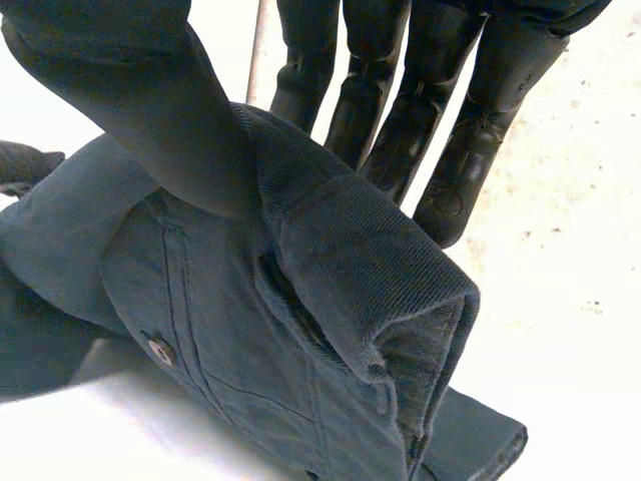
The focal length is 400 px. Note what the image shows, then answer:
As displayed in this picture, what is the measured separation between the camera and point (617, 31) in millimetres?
536

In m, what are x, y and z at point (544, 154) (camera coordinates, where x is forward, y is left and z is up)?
(0.600, -0.348, 0.126)

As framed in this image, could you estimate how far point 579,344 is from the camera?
0.59 m

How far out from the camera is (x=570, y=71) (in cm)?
57.1

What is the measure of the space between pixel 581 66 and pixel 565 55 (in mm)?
28

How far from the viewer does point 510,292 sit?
0.65m

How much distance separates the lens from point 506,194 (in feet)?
2.09

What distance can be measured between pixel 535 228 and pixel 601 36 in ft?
0.93

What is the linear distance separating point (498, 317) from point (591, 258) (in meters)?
0.17

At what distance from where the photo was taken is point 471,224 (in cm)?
67.4

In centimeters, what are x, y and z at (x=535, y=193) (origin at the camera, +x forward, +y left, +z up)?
(61.1, -34.0, 6.8)

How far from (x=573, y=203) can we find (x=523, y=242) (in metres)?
0.09

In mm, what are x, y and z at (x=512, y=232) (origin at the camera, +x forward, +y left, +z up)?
(636, -316, 7)

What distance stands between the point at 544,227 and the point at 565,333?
0.17 metres

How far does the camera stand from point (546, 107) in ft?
1.95

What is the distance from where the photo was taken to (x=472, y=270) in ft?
2.23

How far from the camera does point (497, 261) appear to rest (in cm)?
65.4

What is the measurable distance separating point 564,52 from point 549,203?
222 millimetres
